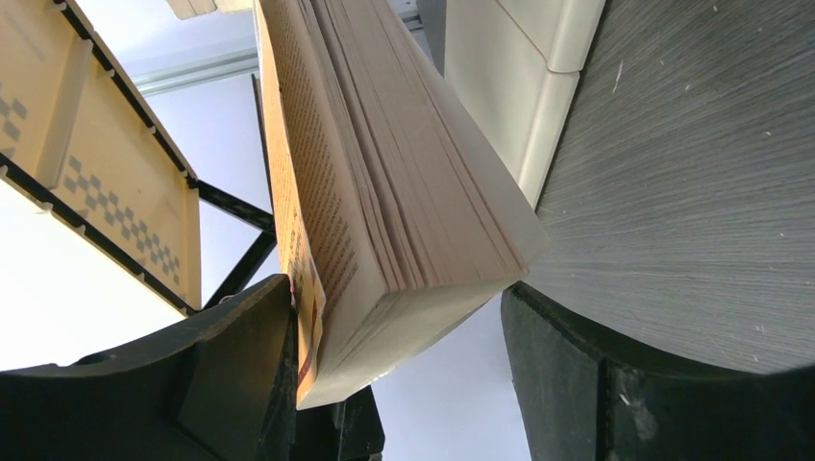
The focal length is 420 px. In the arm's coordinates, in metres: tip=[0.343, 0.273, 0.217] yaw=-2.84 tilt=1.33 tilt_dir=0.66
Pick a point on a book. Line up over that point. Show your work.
Book: pixel (408, 225)
Where the gripper would land: right of the image
Offset right in the image ~ 0.001 m
Offset up in the image ~ 0.060 m
Image right, in the arm's axes = (cos(yaw), sin(yaw)) = (cos(-2.84), sin(-2.84)) = (-0.955, -0.297)
Image up, in the arm's axes = (-sin(yaw), cos(yaw)) = (0.297, -0.955)
Move = offset right * image right + offset up * image up = 0.001 * (-0.955, -0.297) + 0.060 * (0.297, -0.955) = (0.017, -0.058) m
New position = tip + move = (0.343, 0.273) + (0.017, -0.058) = (0.360, 0.215) m
Length of the move = sqrt(0.017**2 + (-0.058)**2) = 0.060 m
Lined up already (within 0.02 m)? 0.060 >= 0.02, so no
